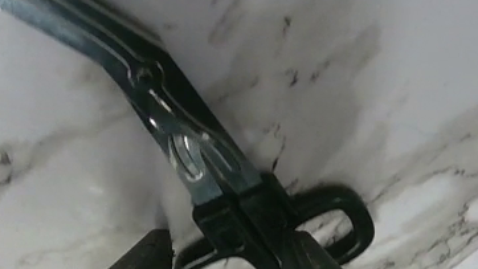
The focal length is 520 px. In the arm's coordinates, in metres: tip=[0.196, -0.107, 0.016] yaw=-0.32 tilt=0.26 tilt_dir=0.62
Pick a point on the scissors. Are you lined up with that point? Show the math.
Scissors: at (242, 214)
Going straight down, the gripper lands at: (225, 235)
Error right in the image ~ 0.005 m
Error up in the image ~ 0.007 m
Image right, in the arm's axes = (cos(yaw), sin(yaw)) = (cos(-0.32), sin(-0.32)) = (0.949, -0.315)
Image up, in the arm's axes = (-sin(yaw), cos(yaw)) = (0.315, 0.949)
Move = error right * image right + error up * image up = 0.005 * (0.949, -0.315) + 0.007 * (0.315, 0.949) = (0.007, 0.005) m
Target = tip + move = (0.196, -0.107) + (0.007, 0.005) = (0.203, -0.102) m
Distance to move = sqrt(0.007**2 + 0.005**2) = 0.009 m
Lined up (within 0.02 m)? 0.009 < 0.02, so yes
